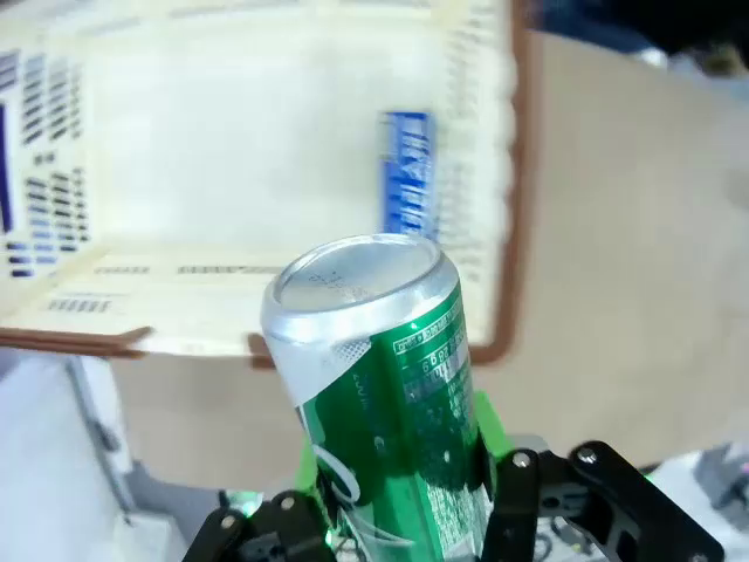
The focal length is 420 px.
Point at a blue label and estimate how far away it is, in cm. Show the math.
Position in the image: (406, 176)
Edge pixels: (380, 175), (434, 175)
Apparent span = 434 - 380 = 54 px
Real span: about 4.8 cm
Distance from the camera = focal length * real span / apparent span = 420 * 4.8 / 54 = 37.3 cm
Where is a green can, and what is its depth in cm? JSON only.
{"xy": [375, 363], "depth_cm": 9.4}
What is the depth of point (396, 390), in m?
0.097
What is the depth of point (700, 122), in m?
0.398
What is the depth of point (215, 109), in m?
0.356
